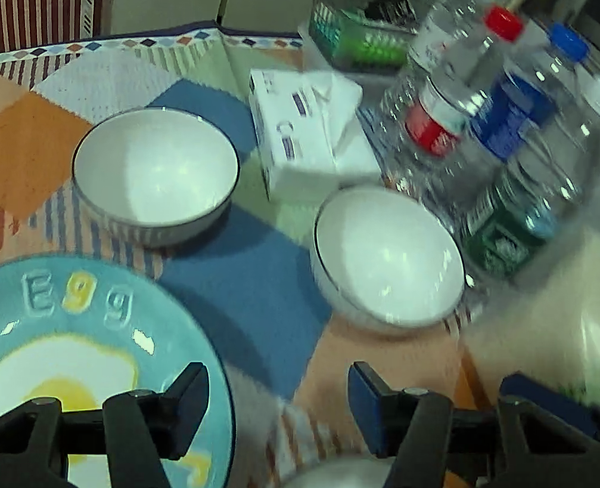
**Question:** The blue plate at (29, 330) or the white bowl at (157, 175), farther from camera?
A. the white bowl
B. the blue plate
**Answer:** A. the white bowl

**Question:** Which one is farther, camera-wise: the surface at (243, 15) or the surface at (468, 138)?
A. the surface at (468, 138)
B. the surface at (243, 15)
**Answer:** B. the surface at (243, 15)

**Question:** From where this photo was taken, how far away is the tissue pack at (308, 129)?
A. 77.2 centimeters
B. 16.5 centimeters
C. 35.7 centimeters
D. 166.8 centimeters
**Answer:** C. 35.7 centimeters

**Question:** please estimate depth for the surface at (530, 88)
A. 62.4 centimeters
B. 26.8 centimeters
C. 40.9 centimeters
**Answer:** B. 26.8 centimeters

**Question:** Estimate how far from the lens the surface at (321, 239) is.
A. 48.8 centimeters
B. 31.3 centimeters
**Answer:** B. 31.3 centimeters

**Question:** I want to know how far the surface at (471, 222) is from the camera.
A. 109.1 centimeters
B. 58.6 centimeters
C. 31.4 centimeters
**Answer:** C. 31.4 centimeters

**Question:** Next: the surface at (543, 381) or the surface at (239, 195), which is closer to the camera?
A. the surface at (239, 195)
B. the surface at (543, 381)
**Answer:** B. the surface at (543, 381)

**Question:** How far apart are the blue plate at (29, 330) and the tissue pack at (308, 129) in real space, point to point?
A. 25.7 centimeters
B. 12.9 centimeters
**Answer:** A. 25.7 centimeters

